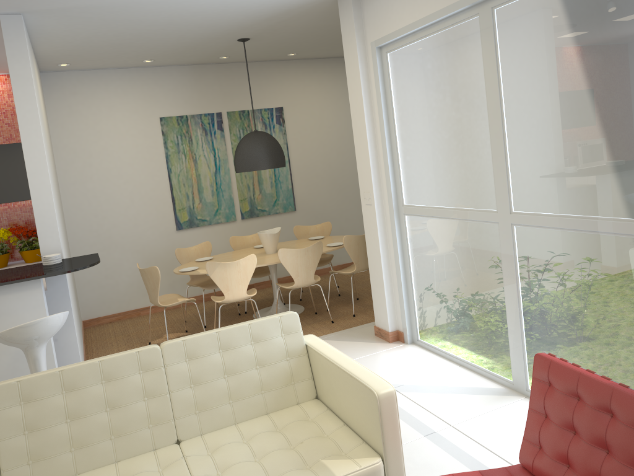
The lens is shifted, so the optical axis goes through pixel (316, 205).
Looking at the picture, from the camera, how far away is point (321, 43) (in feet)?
23.1

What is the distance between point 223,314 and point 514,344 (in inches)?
154

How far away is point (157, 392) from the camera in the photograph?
2.80 meters

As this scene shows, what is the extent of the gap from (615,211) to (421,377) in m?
2.01

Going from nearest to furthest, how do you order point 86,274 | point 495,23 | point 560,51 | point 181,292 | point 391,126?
point 560,51 < point 495,23 < point 391,126 < point 86,274 < point 181,292

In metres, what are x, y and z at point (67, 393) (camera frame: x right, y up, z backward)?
(-1.21, -0.91, -2.67)

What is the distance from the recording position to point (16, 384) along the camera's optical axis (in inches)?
102

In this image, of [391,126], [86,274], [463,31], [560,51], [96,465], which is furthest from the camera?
[86,274]

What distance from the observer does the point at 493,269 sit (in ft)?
12.7

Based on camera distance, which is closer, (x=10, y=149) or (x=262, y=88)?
(x=10, y=149)

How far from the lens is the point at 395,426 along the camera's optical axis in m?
2.45

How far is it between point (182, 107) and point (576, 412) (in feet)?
20.4

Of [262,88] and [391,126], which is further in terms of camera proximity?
[262,88]

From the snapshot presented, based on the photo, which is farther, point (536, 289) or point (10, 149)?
point (10, 149)

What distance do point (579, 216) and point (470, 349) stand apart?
1566 mm

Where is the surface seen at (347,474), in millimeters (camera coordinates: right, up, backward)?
(129, -1155, -2358)

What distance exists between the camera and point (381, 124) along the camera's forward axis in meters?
4.82

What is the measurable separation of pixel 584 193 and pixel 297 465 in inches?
83.0

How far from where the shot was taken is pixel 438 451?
10.5ft

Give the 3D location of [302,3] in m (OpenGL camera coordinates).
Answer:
(-0.13, 1.86, -5.06)

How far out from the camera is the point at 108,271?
700 centimetres

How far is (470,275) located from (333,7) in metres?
2.92

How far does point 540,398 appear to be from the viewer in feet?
7.84
